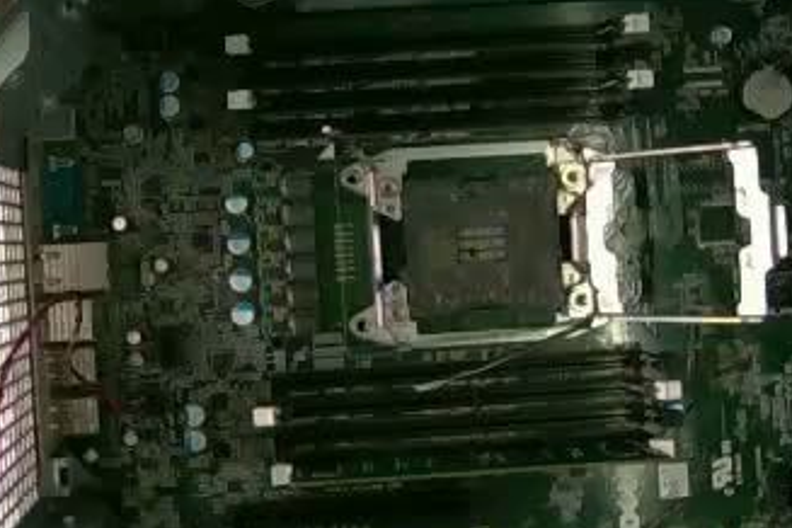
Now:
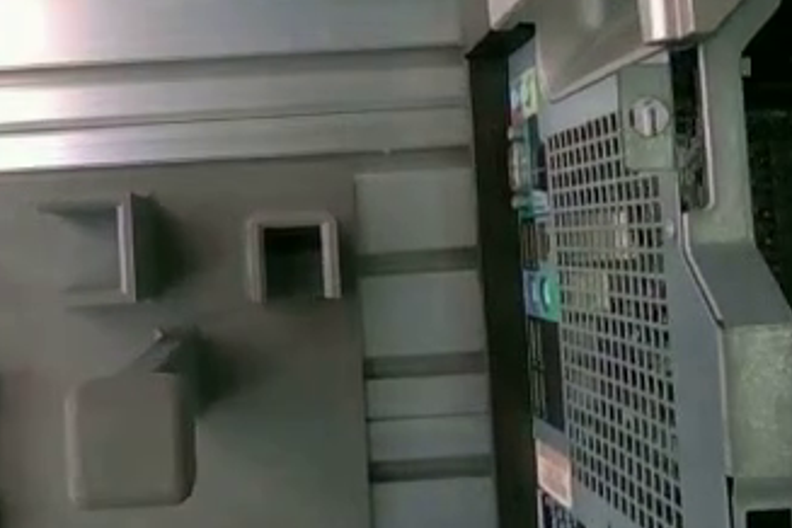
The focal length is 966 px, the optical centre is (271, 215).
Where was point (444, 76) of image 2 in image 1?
out of view
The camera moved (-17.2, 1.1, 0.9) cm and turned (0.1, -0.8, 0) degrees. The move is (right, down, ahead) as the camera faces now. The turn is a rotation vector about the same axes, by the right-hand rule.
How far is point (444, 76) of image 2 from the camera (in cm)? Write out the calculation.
Same point in image 1: out of view, so can't triangulate
Estimated depth ≈ 37.4 cm
